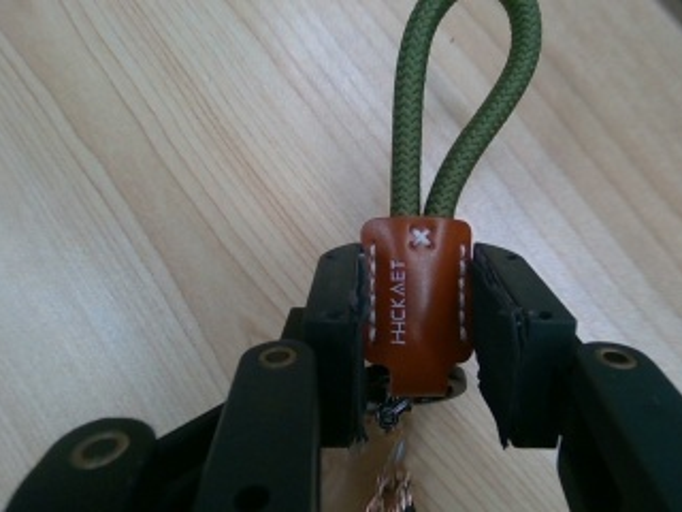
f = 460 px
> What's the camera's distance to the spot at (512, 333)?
Its depth is about 75 mm.
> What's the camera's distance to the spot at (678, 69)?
Its depth is about 145 mm.
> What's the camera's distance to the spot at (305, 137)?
Its depth is about 153 mm.
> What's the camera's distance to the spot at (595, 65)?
Its depth is about 148 mm.
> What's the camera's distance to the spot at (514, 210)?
Its depth is about 144 mm.
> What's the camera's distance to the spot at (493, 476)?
Its depth is about 134 mm.
